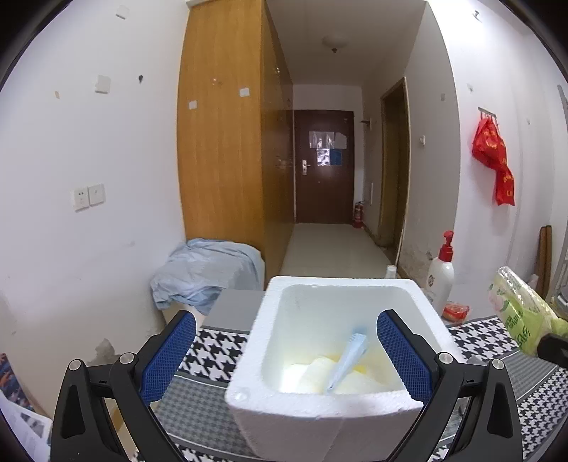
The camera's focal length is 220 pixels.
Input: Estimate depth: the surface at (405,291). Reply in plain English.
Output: From the viewpoint of this photo, the surface at (405,291) is 22.1 cm away.
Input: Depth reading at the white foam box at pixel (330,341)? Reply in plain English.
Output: The white foam box at pixel (330,341) is at a depth of 27.0 cm.
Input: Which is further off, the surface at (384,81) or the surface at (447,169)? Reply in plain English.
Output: Depth comparison of the surface at (384,81) and the surface at (447,169): the farther is the surface at (384,81).
